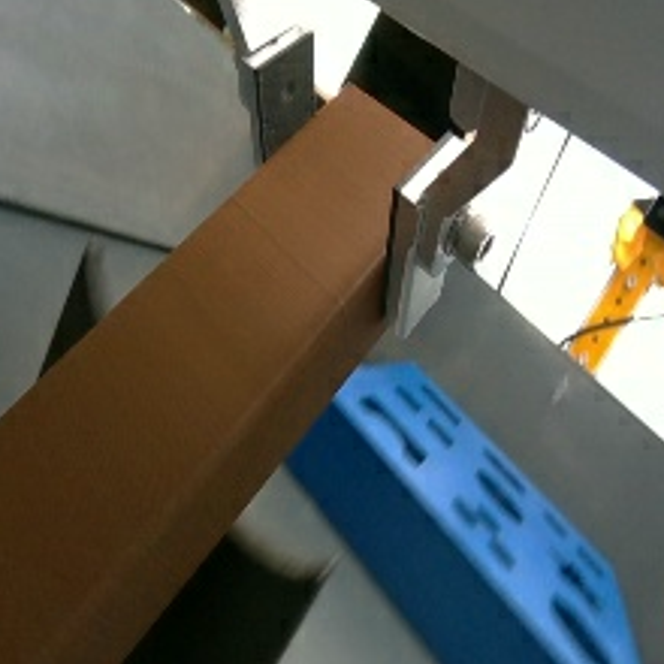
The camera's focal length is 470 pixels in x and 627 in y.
(1) Looking from the camera, how much further away is the spot at pixel x=638, y=508 than the spot at pixel x=369, y=224?
Solution: 33.8 centimetres
(2) Depth-wise, which is further back, the spot at pixel x=245, y=342 or the spot at pixel x=629, y=520?
Solution: The spot at pixel x=629, y=520
(3) Please tell me the depth of the spot at pixel x=58, y=478 as seen from the camera.
Solution: 9.8 centimetres
(4) Could you estimate how far the spot at pixel x=158, y=599 is from the camera?
Solution: 10.7 centimetres
(5) Would you say the spot at pixel x=484, y=662 sits under 20 centimetres away from the camera?
Solution: No
